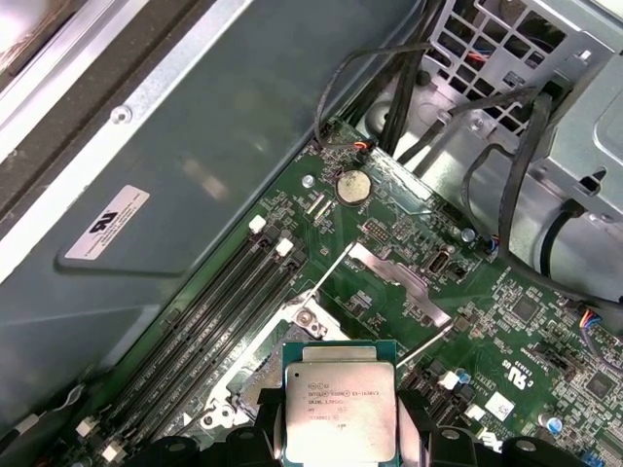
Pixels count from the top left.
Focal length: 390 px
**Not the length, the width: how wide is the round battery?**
2.1 centimetres.

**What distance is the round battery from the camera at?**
23.0 centimetres.

